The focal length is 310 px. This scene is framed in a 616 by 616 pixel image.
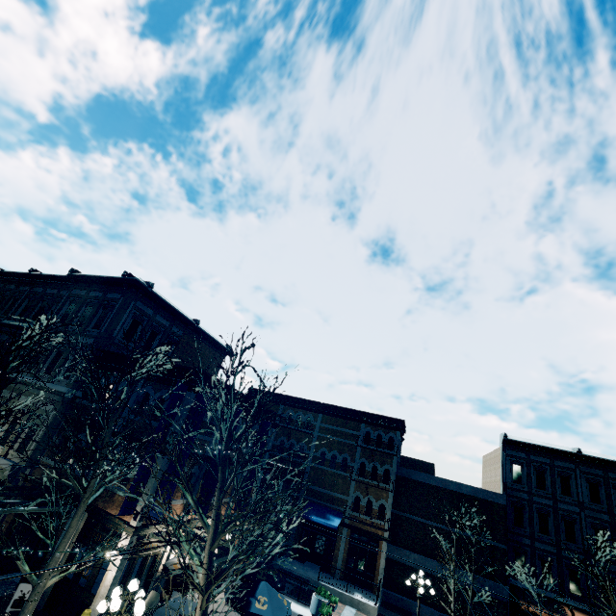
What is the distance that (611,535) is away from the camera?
2203 cm

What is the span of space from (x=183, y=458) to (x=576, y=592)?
28.4 meters

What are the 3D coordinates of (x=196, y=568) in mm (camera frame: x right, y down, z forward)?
(-2620, 6135, 7258)

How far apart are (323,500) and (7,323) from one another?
26.4 meters

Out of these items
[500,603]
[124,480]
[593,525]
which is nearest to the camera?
[124,480]

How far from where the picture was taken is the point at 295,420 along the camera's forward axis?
27.7 metres

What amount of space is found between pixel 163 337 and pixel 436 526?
25118 millimetres

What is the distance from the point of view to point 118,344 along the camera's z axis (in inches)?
709

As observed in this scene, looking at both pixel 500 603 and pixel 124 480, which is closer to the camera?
pixel 124 480

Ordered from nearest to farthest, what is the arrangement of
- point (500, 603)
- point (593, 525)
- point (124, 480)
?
1. point (124, 480)
2. point (500, 603)
3. point (593, 525)

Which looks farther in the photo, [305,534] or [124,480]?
[305,534]

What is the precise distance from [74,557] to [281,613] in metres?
8.56

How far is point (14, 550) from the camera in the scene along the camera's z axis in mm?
8328

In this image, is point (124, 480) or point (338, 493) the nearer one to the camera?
point (124, 480)

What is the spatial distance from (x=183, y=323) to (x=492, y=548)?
28116 mm

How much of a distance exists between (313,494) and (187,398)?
679 inches

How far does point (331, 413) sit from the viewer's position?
28.3 metres

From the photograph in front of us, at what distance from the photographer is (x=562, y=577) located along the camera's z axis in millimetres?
21641

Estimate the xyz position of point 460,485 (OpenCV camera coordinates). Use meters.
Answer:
(12.32, 14.34, 24.88)

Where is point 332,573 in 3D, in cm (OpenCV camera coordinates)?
(181, 1955, 2270)

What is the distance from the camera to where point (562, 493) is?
78.5 ft

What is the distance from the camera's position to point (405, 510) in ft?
83.0

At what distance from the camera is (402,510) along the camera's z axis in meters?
25.4
